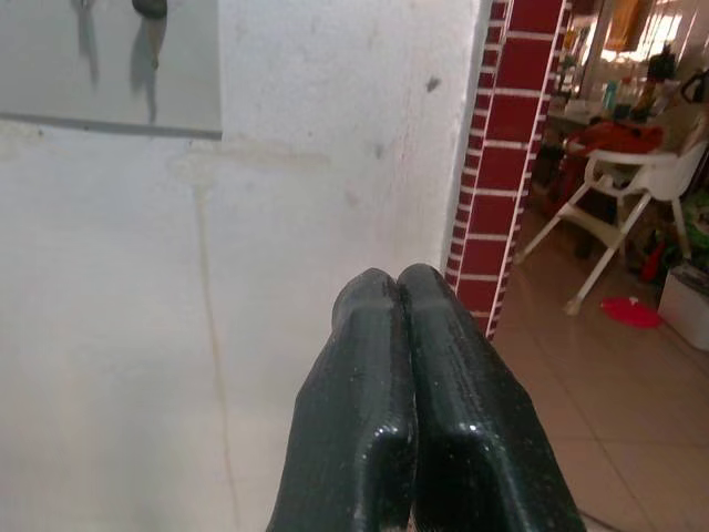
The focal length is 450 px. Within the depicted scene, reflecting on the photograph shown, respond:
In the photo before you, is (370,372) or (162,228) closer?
(370,372)

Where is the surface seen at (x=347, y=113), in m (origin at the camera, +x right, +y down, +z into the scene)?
(-0.004, -0.163, 0.487)

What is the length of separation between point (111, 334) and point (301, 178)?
343 mm

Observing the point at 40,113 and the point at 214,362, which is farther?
the point at 214,362

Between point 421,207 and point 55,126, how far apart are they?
41.8 cm

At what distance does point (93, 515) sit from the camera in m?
0.777

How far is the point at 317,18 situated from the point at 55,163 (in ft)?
1.105

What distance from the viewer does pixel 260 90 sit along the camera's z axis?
0.476 meters

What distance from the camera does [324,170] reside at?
51.3 centimetres

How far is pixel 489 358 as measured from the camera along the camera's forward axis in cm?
6.6

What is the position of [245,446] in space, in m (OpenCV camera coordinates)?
(-0.163, 0.281, 0.696)

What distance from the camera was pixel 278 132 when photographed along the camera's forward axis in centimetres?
49.5

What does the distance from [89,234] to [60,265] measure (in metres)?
0.064

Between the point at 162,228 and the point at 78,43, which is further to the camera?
the point at 162,228

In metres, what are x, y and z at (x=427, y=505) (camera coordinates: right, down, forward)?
(0.011, 0.033, 0.062)

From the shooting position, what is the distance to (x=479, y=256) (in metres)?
0.525

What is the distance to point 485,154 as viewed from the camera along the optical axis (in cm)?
47.5

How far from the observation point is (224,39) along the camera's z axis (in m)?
0.453

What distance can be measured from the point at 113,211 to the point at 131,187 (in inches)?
1.58

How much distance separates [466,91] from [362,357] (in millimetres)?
474

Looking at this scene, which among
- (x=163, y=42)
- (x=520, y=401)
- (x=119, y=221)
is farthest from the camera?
(x=119, y=221)

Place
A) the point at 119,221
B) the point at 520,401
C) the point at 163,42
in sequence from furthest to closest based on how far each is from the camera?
the point at 119,221 > the point at 163,42 > the point at 520,401

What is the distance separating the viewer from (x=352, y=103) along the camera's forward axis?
1.583 ft
